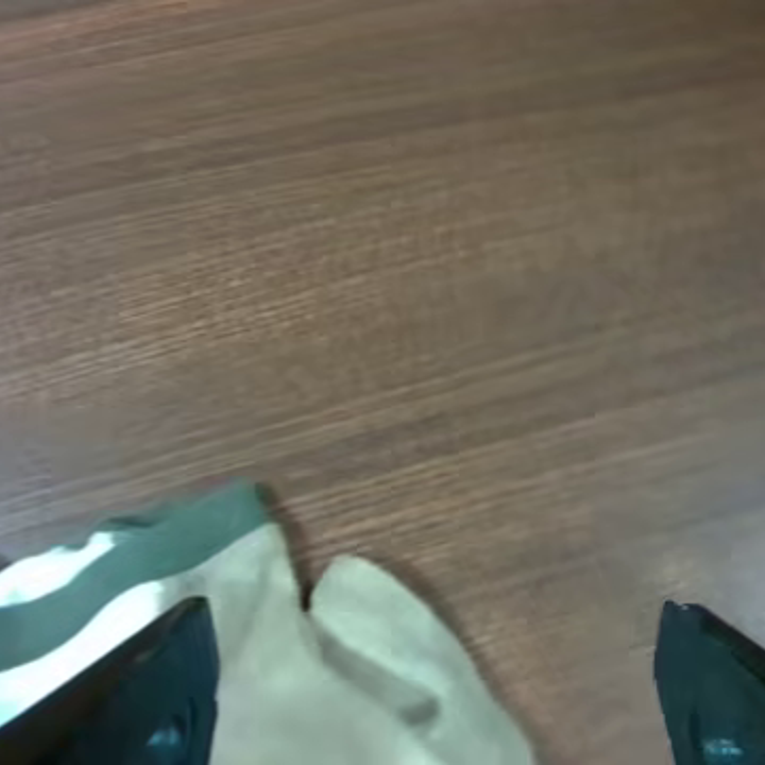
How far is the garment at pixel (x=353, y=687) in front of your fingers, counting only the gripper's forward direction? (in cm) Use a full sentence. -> Depth-wise, along the approach, the garment at pixel (x=353, y=687) lies in front of the fingers by 5.9 centimetres.
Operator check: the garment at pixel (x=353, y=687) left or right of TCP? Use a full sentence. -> To grasp the garment at pixel (x=353, y=687), the jaws have to slide left.
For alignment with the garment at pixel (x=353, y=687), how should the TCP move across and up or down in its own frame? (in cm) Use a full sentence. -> In the tool frame, pointing the fingers straight at the garment at pixel (x=353, y=687) calls for a shift of 2.6 centimetres to the left and 7.8 centimetres down.
